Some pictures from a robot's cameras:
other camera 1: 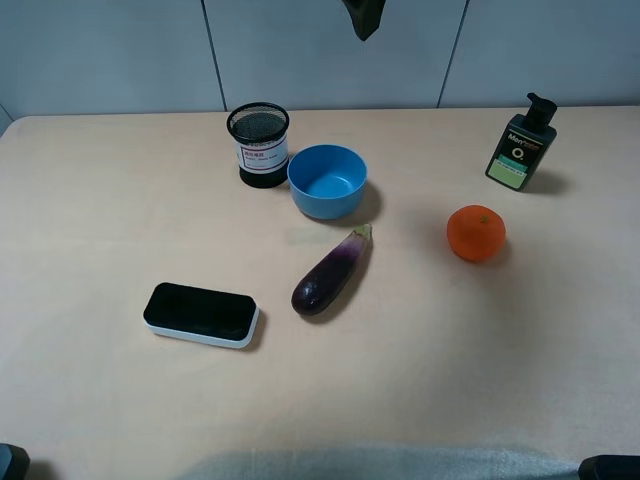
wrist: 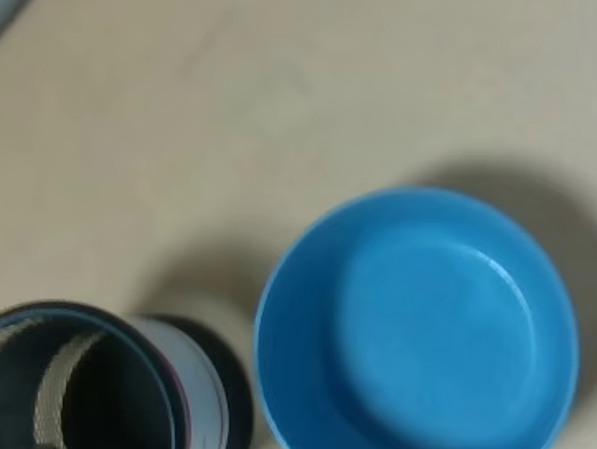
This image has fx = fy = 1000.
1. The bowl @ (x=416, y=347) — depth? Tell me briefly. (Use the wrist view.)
15.6 inches from the camera.
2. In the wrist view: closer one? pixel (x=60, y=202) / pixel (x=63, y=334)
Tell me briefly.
Pixel (x=63, y=334) is closer to the camera.
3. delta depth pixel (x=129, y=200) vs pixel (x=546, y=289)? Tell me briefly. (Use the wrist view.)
Pixel (x=129, y=200) is farther by 2.6 inches.
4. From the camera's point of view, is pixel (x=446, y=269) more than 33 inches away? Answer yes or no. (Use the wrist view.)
no
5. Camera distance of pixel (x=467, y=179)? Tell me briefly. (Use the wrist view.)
I'd say 15.7 inches.
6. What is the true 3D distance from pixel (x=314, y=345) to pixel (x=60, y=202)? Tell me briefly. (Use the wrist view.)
5.1 inches
